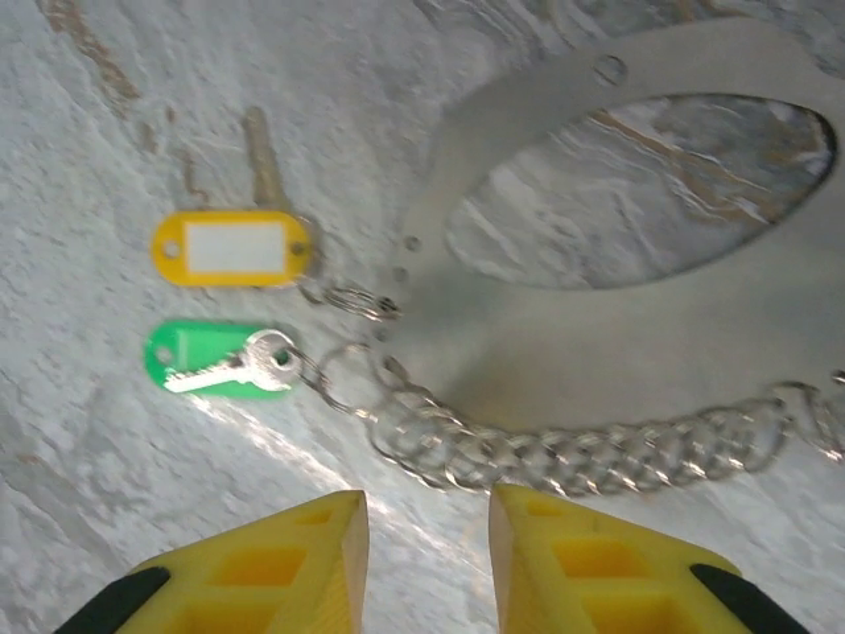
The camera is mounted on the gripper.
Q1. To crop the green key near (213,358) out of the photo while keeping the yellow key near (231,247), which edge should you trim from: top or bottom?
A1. Bottom

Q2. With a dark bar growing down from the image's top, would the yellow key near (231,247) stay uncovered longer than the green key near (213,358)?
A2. No

